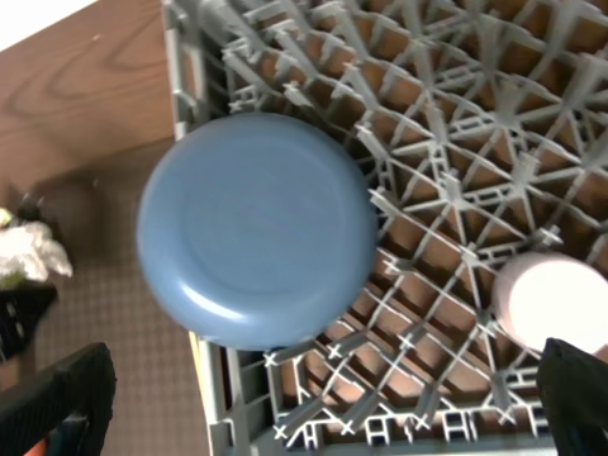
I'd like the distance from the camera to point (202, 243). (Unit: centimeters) It's 30.0 cm away.
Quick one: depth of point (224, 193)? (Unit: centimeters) Roughly 30.7 cm from the viewpoint.
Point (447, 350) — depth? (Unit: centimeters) About 33.4 cm from the camera.
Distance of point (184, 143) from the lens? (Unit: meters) 0.321 m or so.
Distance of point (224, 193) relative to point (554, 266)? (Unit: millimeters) roughly 226 mm
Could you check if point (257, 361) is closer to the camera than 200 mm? No.
